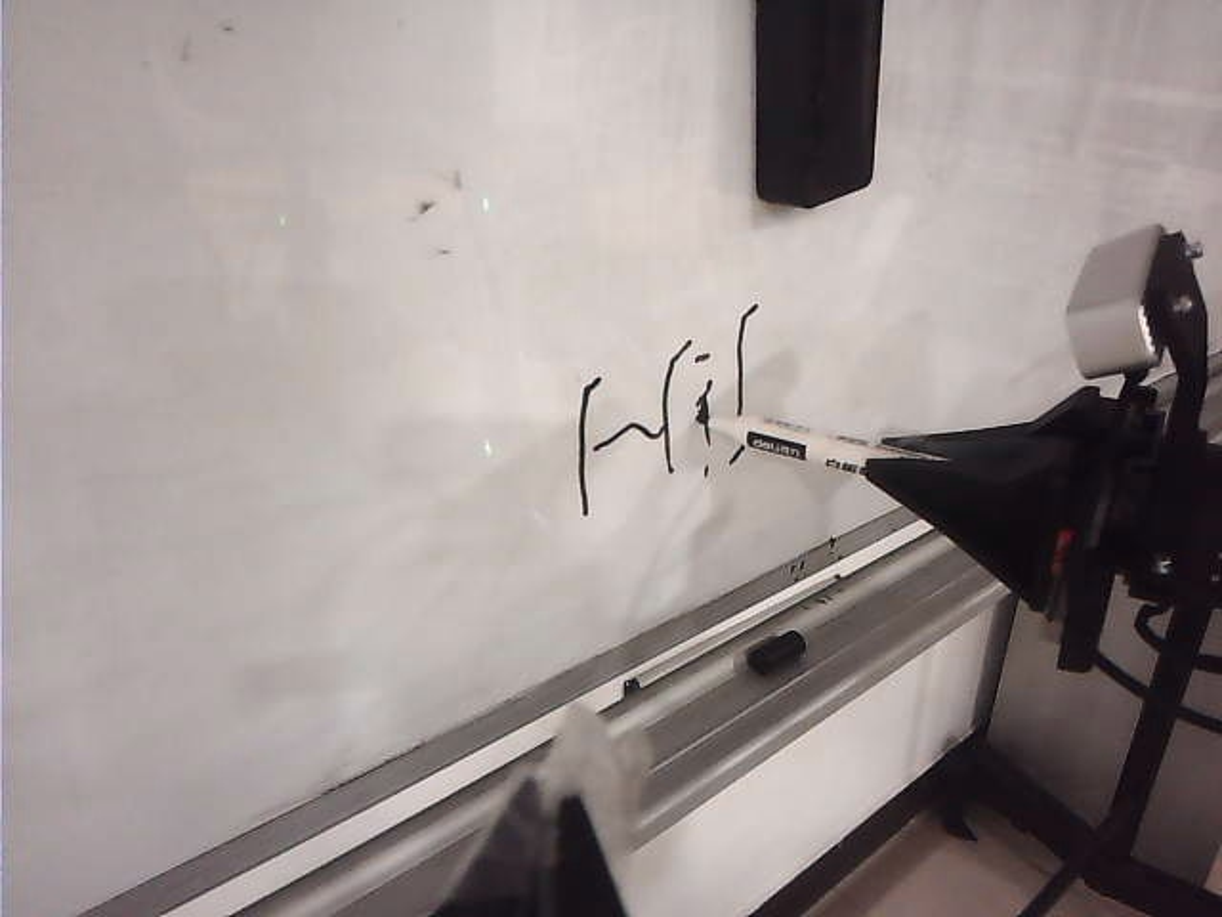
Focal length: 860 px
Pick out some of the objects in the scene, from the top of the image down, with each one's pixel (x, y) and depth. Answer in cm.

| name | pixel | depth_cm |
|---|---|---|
| black whiteboard eraser | [818, 62] | 34.3 |
| whiteboard | [359, 358] | 29.1 |
| black whiteboard eraser | [772, 654] | 48.6 |

